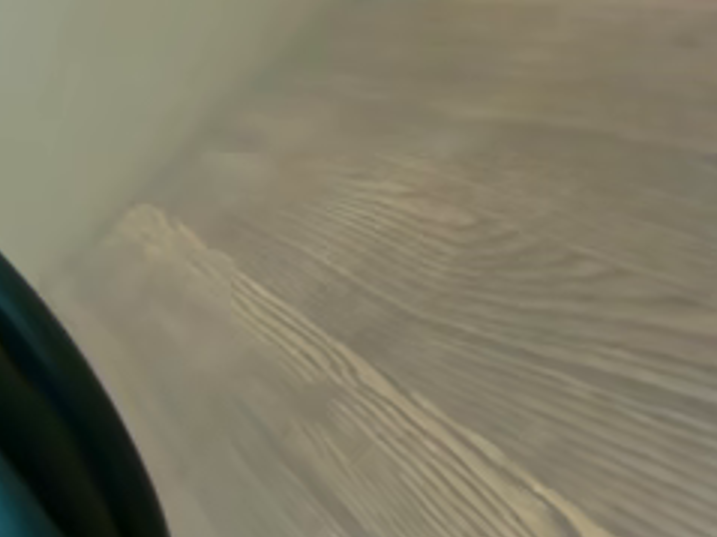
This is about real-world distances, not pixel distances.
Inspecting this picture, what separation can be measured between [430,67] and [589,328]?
398mm

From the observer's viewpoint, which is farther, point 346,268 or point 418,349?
point 346,268

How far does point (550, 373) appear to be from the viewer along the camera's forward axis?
20.02 inches

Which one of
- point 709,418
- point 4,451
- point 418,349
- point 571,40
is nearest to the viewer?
point 4,451

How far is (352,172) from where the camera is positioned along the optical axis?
2.584 ft

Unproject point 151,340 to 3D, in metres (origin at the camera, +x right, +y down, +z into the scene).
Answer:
(-0.167, 0.058, 0.768)

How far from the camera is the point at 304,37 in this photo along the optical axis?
1070 millimetres

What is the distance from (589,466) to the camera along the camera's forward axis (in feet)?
1.484

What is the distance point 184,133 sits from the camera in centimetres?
103.3

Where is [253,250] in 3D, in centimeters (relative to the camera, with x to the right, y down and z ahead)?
(-8.7, -1.4, 78.6)

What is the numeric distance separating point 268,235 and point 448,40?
243 millimetres

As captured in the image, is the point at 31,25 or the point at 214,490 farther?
the point at 31,25

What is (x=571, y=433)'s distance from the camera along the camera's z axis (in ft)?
1.546

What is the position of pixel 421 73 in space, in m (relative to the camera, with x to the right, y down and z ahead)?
(0.050, -0.166, 0.854)

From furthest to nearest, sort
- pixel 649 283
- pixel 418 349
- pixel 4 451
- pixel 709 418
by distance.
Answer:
pixel 418 349 → pixel 649 283 → pixel 709 418 → pixel 4 451

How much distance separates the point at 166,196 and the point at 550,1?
1.328 feet

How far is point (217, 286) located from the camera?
775 mm

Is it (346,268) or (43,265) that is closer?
(346,268)

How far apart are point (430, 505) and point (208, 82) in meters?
0.660

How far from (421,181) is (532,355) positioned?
22.9 centimetres

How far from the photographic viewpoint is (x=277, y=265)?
747 mm

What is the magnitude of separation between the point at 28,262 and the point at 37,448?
964 millimetres

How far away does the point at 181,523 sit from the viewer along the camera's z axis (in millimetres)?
575
